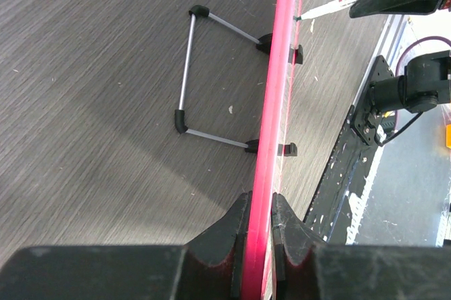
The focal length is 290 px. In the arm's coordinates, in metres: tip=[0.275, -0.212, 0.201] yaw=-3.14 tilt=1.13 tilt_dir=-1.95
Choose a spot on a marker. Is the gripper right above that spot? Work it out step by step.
Marker: pixel (314, 13)
Spot straight below the gripper: (145, 199)
Error right in the image ≈ 0.122 m
Error up in the image ≈ 0.189 m
Image right, in the arm's axes = (cos(yaw), sin(yaw)) = (cos(-3.14), sin(-3.14)) = (-1.000, -0.002)
Image up, in the arm's axes = (-sin(yaw), cos(yaw)) = (0.002, -1.000)
Move = error right × image right + error up × image up = 0.122 × (-1.000, -0.002) + 0.189 × (0.002, -1.000) = (-0.122, -0.189) m
Goal = tip + move = (0.275, -0.212) + (-0.122, -0.189) = (0.153, -0.401) m
Length of the move = √((-0.122)² + (-0.189)²) = 0.225 m
Lined up (within 0.02 m)? 0.225 ≥ 0.02, so no
